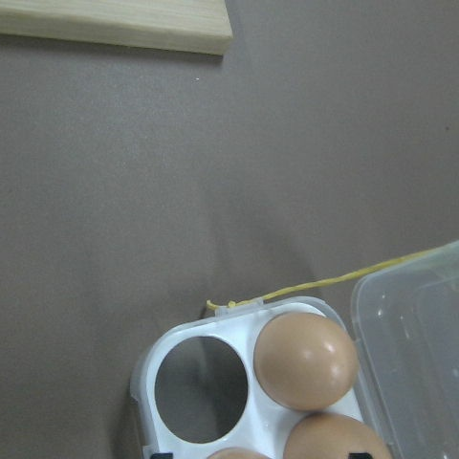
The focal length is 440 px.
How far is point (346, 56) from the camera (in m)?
0.34
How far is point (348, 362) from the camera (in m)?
0.18
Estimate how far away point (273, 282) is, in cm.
25.0
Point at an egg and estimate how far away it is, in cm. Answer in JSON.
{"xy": [304, 358], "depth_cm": 18.2}
